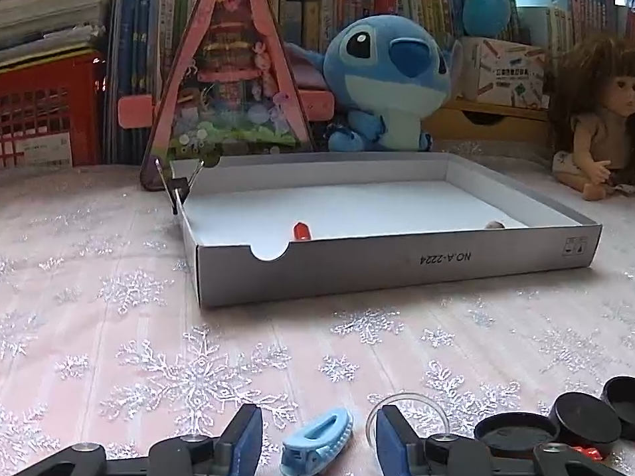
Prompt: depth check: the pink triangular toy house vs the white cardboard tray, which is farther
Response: pink triangular toy house

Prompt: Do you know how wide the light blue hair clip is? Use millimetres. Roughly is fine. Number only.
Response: 17

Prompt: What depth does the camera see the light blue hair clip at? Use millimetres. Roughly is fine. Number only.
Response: 165

